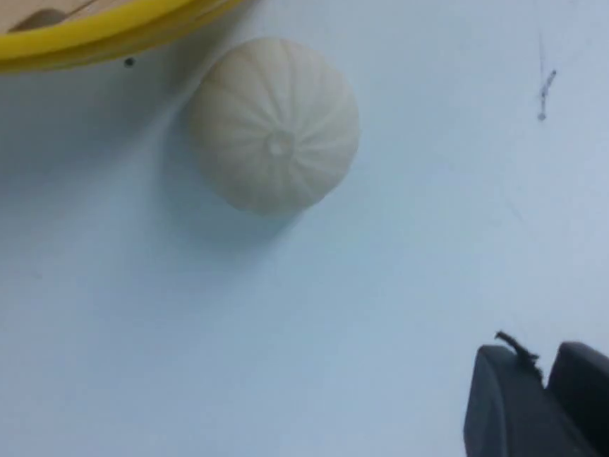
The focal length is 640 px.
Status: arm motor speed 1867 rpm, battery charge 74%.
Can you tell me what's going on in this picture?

A pale, pleated bun-like object sits on a white surface near a yellow-rimmed container, with dark gripper fingers showing at the lower right.

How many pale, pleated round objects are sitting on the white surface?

Just one.

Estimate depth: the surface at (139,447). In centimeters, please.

The camera is separated from the surface at (139,447) by 24.0 cm.

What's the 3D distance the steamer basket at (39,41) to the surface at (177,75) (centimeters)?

In the real scene, the steamer basket at (39,41) and the surface at (177,75) are separated by 7.6 cm, point to point.

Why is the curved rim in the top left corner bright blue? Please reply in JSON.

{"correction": "The curved rim in the top left corner is yellow, not blue.", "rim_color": "yellow"}

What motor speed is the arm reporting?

1867 rpm

